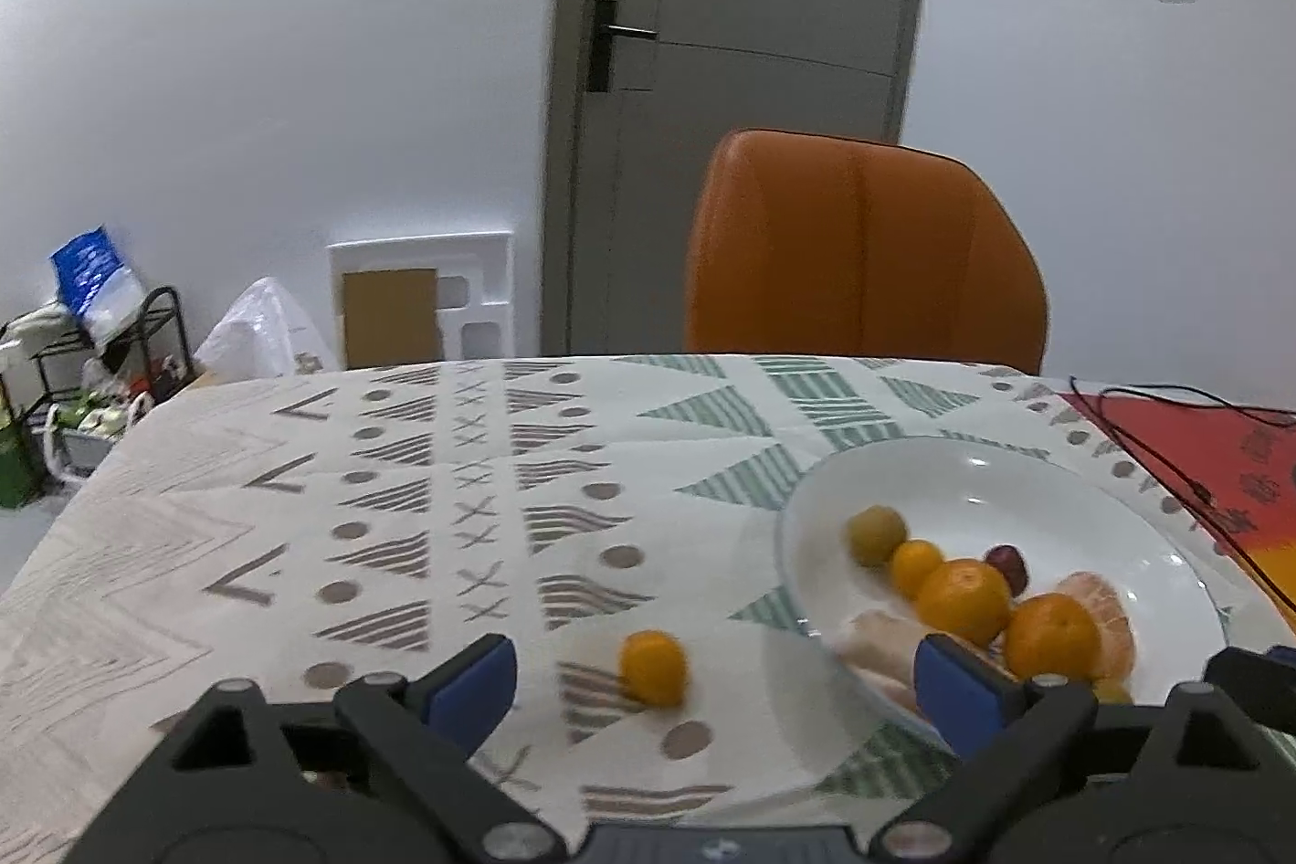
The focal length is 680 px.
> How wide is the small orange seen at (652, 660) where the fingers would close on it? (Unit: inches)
Roughly 0.9 inches.
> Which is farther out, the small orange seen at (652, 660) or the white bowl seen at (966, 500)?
The white bowl.
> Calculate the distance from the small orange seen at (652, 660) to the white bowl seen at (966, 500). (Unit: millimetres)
Roughly 188 millimetres.
